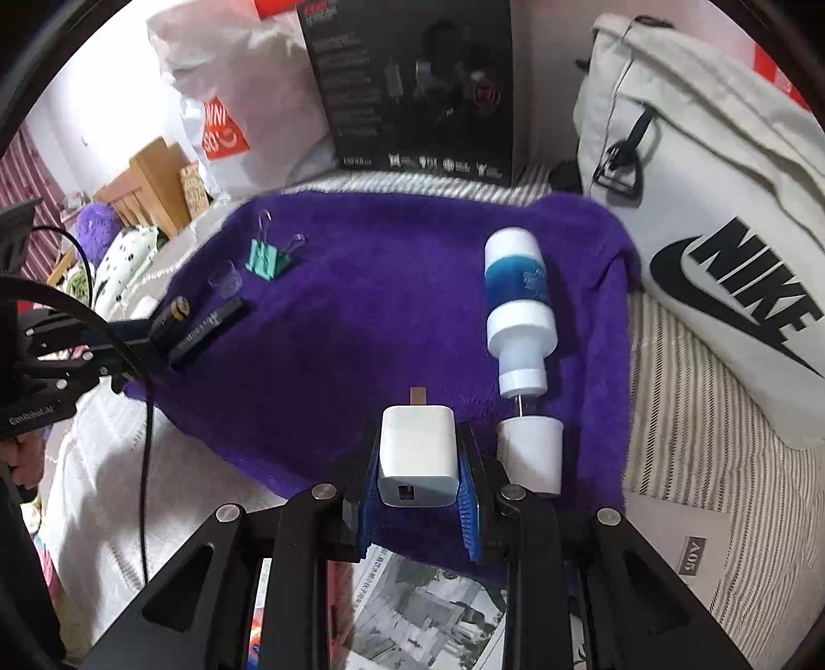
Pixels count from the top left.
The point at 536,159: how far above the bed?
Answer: Measured up from the bed, the point at 536,159 is at 0 cm.
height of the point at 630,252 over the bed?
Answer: Relative to the bed, the height of the point at 630,252 is 4 cm.
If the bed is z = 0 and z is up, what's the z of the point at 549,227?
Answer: The point at 549,227 is 3 cm above the bed.
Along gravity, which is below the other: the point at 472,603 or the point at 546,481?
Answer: Of the point at 472,603 and the point at 546,481, the point at 472,603 is lower.
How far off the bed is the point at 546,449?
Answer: The point at 546,449 is 3 cm above the bed.
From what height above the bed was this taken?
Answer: The lens's height over the bed is 15 cm.
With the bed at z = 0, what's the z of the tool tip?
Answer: The fingertips are 3 cm off the bed.
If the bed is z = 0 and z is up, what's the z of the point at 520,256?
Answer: Measured up from the bed, the point at 520,256 is at 4 cm.
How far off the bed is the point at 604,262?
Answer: The point at 604,262 is 4 cm above the bed.
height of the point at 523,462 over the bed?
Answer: Relative to the bed, the height of the point at 523,462 is 3 cm.
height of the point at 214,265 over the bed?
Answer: The point at 214,265 is 2 cm above the bed.
